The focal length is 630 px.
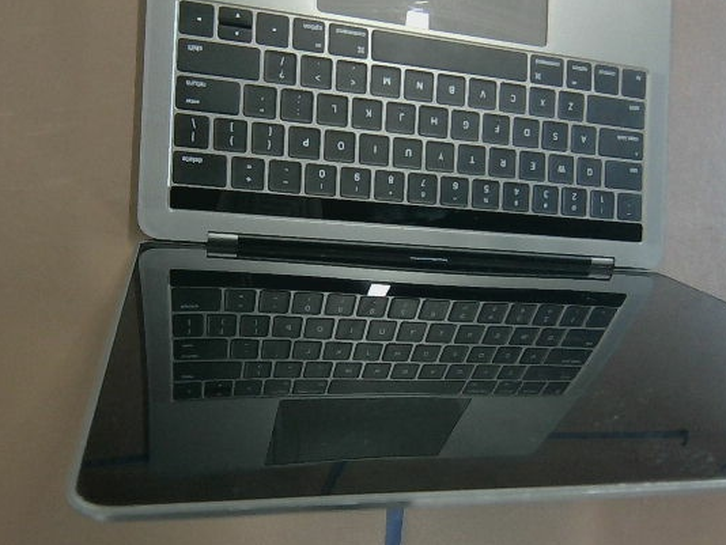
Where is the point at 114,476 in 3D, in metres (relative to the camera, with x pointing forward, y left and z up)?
(0.132, 0.053, -0.043)

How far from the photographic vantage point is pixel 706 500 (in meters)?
0.412

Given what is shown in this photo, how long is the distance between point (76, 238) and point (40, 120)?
5.9 centimetres

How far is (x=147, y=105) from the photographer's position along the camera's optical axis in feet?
1.012

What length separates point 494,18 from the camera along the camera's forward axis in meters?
0.363

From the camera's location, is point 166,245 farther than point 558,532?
No

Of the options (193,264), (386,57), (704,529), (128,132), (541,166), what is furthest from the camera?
(704,529)

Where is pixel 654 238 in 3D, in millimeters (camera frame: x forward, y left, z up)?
(392, -177, 21)

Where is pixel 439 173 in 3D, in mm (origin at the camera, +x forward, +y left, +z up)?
(352, -42, 55)

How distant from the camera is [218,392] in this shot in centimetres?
17.8

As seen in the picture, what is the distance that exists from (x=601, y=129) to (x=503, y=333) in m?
0.185

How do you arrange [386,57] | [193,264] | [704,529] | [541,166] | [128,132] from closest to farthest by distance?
[193,264] < [128,132] < [386,57] < [541,166] < [704,529]

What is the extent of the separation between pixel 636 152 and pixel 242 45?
0.239 m

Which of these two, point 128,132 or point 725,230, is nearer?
point 128,132

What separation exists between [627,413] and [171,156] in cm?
23.4

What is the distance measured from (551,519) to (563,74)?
0.868ft

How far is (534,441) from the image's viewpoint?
0.172m

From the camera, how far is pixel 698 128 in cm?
41.3

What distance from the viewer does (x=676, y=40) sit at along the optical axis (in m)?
0.409

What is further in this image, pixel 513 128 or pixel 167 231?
pixel 513 128

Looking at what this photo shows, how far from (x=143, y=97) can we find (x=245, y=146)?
0.054m

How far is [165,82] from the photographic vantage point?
1.020ft

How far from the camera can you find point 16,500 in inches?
11.66
